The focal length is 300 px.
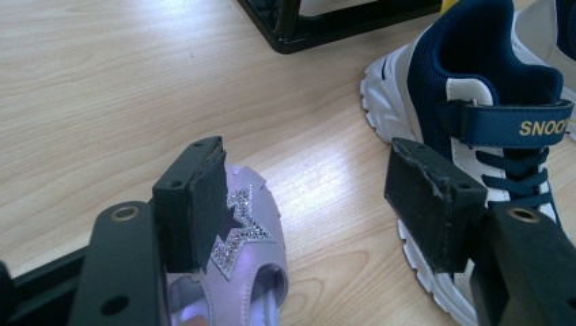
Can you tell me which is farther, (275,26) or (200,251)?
(275,26)

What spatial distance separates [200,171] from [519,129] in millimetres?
153

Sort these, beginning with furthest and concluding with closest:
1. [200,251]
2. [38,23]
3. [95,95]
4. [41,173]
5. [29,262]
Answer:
1. [38,23]
2. [95,95]
3. [41,173]
4. [29,262]
5. [200,251]

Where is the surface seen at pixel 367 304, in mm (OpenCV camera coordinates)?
(49, 87, 179)

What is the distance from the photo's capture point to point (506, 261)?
6.1 cm

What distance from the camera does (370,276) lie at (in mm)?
188

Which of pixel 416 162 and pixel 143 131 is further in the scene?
pixel 143 131

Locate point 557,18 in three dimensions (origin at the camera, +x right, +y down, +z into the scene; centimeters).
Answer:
(23.0, -12.4, 25.1)

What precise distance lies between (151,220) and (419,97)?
0.178m

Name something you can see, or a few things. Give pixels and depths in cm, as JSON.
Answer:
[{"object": "sequin star", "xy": [238, 231], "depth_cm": 13.8}, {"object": "sneaker strap", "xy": [516, 122], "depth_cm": 14.4}]

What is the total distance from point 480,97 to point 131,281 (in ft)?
0.567

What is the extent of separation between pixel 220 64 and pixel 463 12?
0.182 m

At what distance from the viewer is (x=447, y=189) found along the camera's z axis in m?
0.075

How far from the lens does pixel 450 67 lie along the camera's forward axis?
0.203m

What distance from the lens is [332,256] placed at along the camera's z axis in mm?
190

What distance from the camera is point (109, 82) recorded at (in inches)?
8.94

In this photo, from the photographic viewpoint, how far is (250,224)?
14.3 cm

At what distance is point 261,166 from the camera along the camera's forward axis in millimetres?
213
